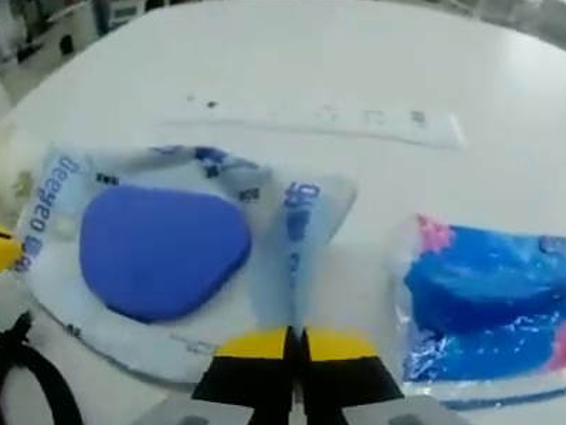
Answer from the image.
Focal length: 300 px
depth of pixel (407, 276) (inches): 4.3
farther target (the blue pouch seen at (165, 250), pixel (470, 131)): pixel (470, 131)
pixel (300, 238) depth (from camera) (inches): 5.5
depth to pixel (219, 279) (inches): 5.7
pixel (210, 67) range from camera (inches): 13.5
lens-to-pixel (484, 26) distance (inches): 19.7
pixel (315, 34) z-depth (inches): 15.6
